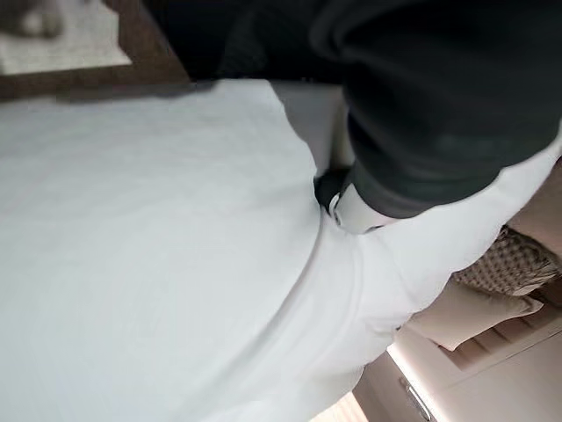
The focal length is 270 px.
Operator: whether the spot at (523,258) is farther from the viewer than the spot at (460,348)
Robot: Nope
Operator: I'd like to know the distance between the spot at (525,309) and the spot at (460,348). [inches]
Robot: 11.1 inches
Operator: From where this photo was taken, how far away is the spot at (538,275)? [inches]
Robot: 34.5 inches
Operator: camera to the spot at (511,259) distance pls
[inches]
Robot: 34.5 inches
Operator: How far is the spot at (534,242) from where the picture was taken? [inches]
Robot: 34.2 inches
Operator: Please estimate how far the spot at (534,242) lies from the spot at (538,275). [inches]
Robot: 4.3 inches
